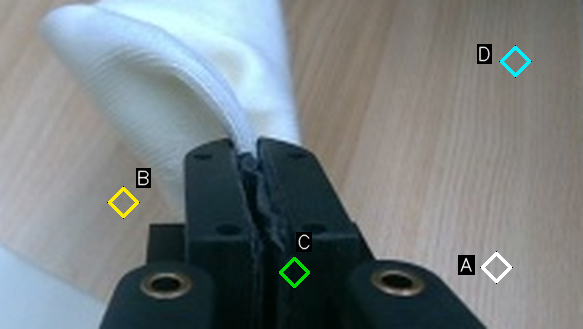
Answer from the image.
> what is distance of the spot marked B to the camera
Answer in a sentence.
The scene depth at the spot marked B is 19.0 centimeters.
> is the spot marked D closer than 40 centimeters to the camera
Yes
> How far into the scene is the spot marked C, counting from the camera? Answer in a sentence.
From where the picture was taken, the spot marked C is about 8.2 centimeters away.
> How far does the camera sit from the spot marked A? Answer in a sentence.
In this image, the depth of the spot marked A is roughly 19.6 centimeters.
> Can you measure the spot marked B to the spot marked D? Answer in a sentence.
The actual distance between the spot marked B and the spot marked D is close to 17.5 centimeters.
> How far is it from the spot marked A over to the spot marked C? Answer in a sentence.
The estimated distance from the spot marked C to the spot marked A is 13.2 centimeters.
